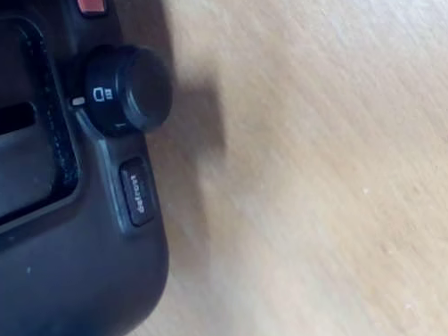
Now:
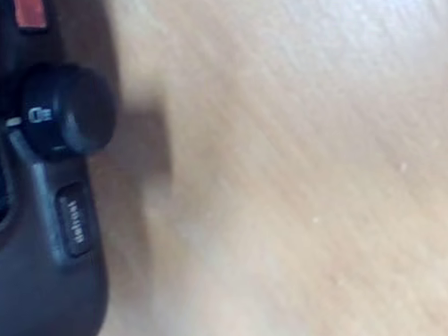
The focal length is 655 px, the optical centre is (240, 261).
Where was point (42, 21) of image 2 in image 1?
[101, 5]
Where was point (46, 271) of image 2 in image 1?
[112, 239]
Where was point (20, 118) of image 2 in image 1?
[84, 97]
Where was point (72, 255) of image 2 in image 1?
[135, 224]
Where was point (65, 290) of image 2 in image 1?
[129, 259]
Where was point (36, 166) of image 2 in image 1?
[100, 142]
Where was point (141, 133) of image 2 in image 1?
[195, 109]
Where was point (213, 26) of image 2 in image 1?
[265, 2]
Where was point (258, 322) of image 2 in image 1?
[310, 288]
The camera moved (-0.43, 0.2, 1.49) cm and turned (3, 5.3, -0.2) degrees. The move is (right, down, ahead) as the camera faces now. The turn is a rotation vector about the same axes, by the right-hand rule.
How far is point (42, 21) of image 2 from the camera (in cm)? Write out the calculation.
Match in image 1: (101, 5)
Lens distortion: small
With the camera's turn undone = (101, 5) rotated by (-3, -5.3, 0.2) degrees = (40, 38)
Parallax in y = 38 − 21 = 17 px
Pixels from centre = 38 − 261 = -223 px
Depth = (focal length × move down − pixels from centre × move ahead) ÷ parallax = (655 × 0.2 − (-223) × 1.49) ÷ 17 = (131 − (-332.27)) ÷ 17 = 463.27 ÷ 17 = 27.3 cm
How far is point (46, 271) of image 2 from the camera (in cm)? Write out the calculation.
Match in image 1: (112, 239)
Lens distortion: small
With the camera's turn undone = (112, 239) rotated by (-3, -5.3, 0.2) degrees = (48, 273)
Parallax in x = 48 − 46 = 2 px, too small to triangulate
Estimated depth ≈ 27.0 cm
